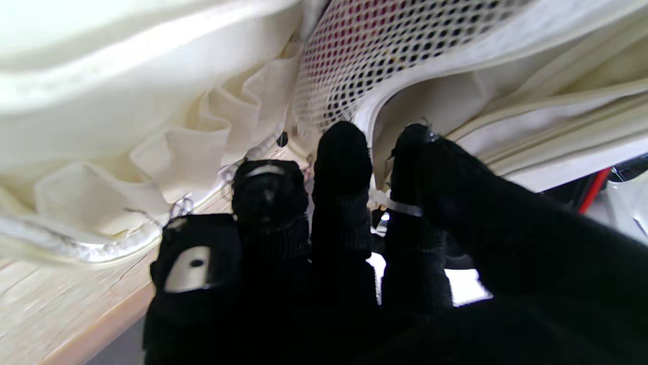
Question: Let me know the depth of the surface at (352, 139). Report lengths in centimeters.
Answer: I'd estimate 9.7 centimeters.

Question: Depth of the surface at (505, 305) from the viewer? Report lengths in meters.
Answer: It's roughly 0.048 meters from the lens.

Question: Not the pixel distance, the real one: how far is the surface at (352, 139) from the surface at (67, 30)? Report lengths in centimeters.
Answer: Roughly 8.1 centimeters.

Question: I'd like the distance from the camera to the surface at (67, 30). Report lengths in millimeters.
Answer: Looks like 65 millimeters.

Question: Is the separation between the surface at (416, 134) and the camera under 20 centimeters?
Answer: yes

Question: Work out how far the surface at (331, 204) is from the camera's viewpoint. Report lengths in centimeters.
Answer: I'd estimate 10.4 centimeters.

